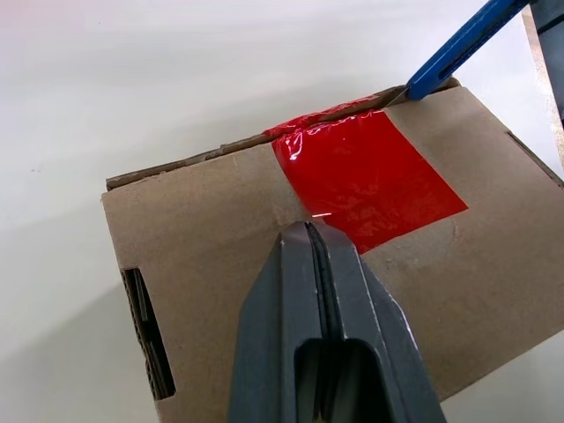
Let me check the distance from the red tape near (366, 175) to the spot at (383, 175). 0.6 centimetres.
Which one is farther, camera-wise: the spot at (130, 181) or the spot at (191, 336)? The spot at (130, 181).
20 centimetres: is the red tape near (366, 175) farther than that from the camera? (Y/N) N.
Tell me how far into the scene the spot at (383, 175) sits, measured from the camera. 11.7 centimetres.
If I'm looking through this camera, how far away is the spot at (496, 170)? 12.1 centimetres.
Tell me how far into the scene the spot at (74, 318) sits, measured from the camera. 12.6 centimetres.
